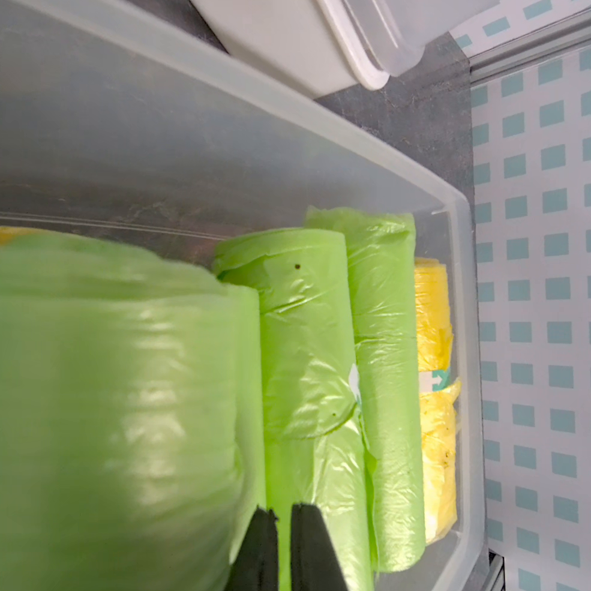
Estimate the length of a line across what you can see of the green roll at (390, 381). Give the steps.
Physical span ≈ 14.1 cm
Endpoints: (357, 211), (424, 549)
Span in pixels = √((424 − 357)² + (549 − 211)²) = 345 px
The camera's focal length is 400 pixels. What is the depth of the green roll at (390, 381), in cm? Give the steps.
Depth = focal length × physical span ÷ span in pixels = 400 × 14.1 ÷ 345 = 16.3 cm
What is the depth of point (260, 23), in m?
0.196
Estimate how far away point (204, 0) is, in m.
0.197
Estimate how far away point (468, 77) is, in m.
0.575
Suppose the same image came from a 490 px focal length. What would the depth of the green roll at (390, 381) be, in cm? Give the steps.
Depth = focal length × physical span ÷ span in pixels = 490 × 14.1 ÷ 345 = 20.0 cm
